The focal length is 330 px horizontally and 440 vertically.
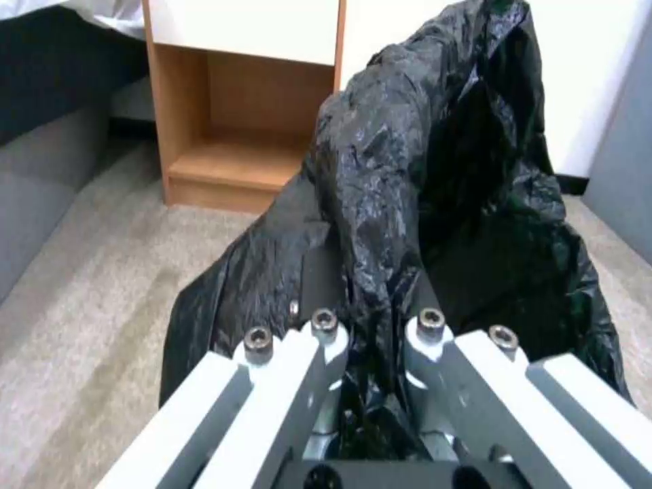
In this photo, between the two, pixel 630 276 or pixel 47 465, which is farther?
pixel 630 276

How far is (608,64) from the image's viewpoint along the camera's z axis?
0.921 meters

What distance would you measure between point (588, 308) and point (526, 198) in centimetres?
7.5

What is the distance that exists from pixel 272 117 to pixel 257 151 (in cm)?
15.8

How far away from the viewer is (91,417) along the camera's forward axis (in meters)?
0.402

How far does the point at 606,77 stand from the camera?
0.934 meters

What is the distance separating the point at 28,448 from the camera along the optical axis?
36.9 cm

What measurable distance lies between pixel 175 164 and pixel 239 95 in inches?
11.69

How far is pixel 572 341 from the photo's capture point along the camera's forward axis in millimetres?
225

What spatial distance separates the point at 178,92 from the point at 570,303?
0.798 metres

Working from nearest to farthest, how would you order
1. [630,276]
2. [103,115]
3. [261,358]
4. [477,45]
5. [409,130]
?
[261,358]
[409,130]
[477,45]
[630,276]
[103,115]

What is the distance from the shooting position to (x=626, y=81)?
3.036ft

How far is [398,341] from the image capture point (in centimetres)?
10.0

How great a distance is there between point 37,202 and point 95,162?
1.029 feet

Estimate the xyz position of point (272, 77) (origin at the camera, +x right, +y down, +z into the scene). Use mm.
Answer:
(-152, -362, 958)

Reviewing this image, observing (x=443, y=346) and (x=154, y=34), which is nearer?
(x=443, y=346)

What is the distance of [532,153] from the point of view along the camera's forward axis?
196mm

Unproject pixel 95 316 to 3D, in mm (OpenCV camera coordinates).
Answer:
(-360, 86, 515)

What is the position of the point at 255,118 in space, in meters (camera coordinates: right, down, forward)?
(-0.212, -0.286, 1.009)

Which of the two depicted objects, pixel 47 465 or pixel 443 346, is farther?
pixel 47 465

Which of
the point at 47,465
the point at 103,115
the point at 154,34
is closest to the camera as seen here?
the point at 47,465

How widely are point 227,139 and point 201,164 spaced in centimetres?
15.8

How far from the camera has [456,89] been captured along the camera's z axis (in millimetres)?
160
